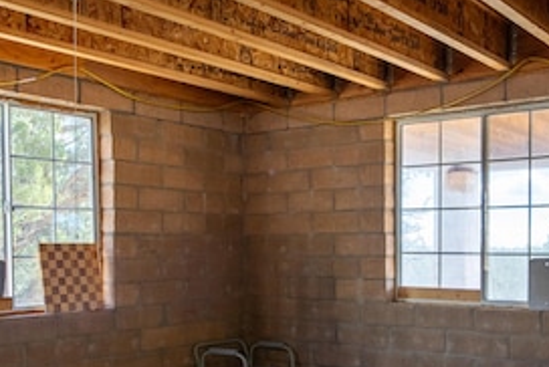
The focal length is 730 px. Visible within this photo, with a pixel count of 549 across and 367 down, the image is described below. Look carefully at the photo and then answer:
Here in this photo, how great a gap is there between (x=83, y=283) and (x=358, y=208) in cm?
185

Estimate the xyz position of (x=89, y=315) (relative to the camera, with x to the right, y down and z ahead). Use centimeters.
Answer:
(-112, 81, 447)

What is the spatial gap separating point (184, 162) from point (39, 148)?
1.07m

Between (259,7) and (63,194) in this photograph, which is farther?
(63,194)

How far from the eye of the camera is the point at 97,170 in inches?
185

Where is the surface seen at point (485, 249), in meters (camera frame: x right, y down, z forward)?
(1.30, 0.41, 4.47)

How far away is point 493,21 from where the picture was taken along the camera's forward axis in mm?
4154

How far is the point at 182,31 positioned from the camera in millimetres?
3868

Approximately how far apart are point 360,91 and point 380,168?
0.54 meters

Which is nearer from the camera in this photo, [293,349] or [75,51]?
[75,51]

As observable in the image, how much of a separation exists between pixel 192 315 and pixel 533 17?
297cm

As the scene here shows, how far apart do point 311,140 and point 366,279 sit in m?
1.07

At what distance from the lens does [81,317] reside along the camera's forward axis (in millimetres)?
4420

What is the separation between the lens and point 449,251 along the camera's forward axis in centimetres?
465

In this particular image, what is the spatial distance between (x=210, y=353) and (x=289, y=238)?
3.26 ft

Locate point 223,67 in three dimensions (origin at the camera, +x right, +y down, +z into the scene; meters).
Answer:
(-0.29, -0.65, 4.25)

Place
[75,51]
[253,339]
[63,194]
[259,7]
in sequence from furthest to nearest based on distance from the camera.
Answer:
[253,339], [63,194], [75,51], [259,7]

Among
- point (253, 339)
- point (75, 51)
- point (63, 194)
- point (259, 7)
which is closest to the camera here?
point (259, 7)

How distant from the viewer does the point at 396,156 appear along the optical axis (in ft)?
16.2

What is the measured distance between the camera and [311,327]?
513cm

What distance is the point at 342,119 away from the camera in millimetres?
5099

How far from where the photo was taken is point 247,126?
5.61 m
